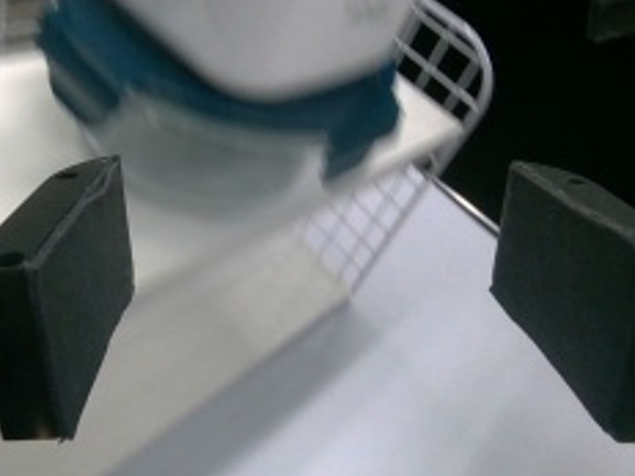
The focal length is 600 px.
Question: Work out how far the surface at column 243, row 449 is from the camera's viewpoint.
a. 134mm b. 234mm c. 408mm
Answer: c. 408mm

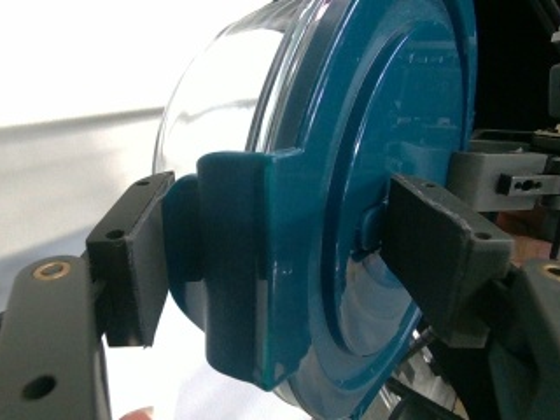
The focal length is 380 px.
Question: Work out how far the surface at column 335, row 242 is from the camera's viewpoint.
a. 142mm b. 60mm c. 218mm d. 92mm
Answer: d. 92mm

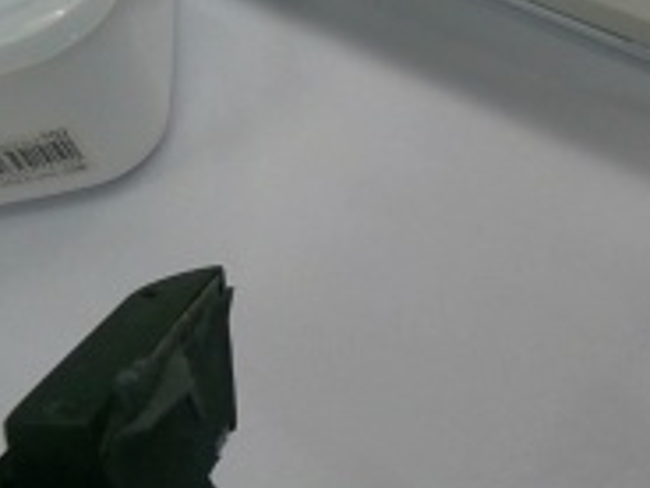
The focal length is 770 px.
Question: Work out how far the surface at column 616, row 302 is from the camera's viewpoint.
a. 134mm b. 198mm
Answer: b. 198mm

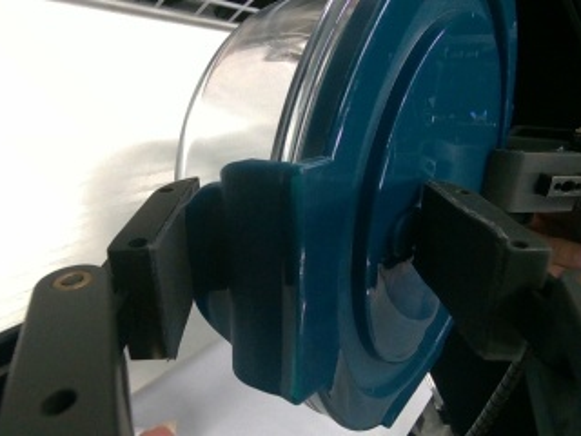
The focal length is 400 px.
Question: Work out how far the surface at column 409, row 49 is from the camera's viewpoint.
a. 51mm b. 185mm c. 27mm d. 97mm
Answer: d. 97mm

